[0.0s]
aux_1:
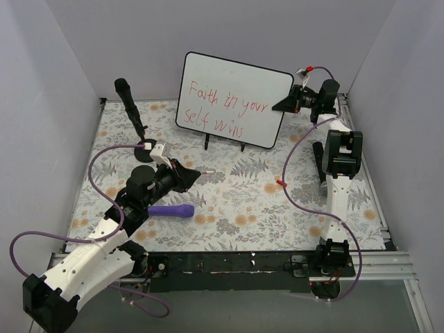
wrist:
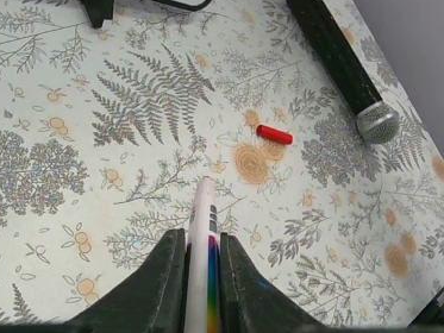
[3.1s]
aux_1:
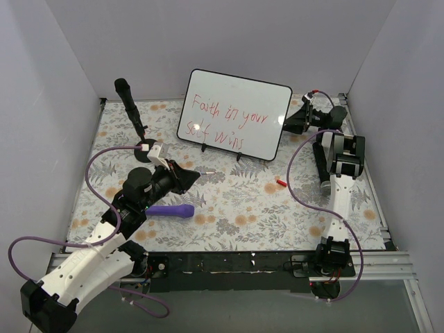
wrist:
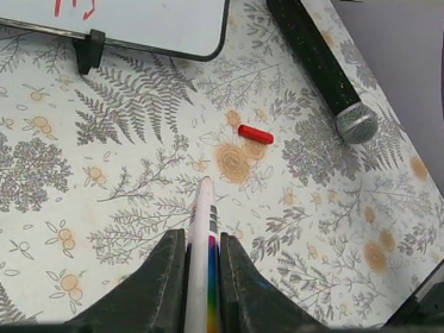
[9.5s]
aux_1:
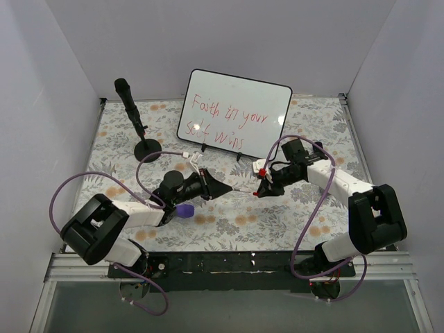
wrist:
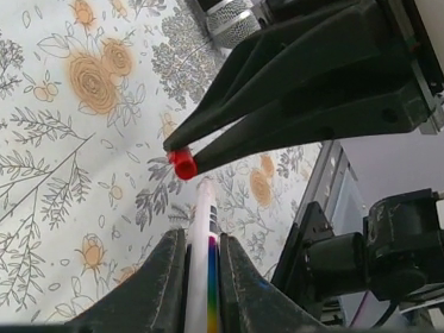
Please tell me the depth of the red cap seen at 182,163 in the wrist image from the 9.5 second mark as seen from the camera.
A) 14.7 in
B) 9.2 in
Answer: B) 9.2 in
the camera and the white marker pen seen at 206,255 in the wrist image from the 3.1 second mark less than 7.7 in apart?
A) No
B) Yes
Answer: B) Yes
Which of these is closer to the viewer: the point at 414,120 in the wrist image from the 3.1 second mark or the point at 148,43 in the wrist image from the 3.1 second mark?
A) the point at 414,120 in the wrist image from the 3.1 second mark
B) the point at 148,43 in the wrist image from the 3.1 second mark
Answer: B) the point at 148,43 in the wrist image from the 3.1 second mark
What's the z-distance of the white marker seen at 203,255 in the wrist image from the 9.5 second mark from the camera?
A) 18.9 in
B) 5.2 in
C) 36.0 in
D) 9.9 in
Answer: B) 5.2 in
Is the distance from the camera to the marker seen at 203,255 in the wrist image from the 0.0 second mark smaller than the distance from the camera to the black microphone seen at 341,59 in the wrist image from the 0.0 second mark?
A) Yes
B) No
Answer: A) Yes
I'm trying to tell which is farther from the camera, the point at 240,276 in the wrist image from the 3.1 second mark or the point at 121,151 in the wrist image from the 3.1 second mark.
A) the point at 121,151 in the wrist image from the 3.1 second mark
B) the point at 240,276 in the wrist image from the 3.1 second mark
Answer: A) the point at 121,151 in the wrist image from the 3.1 second mark
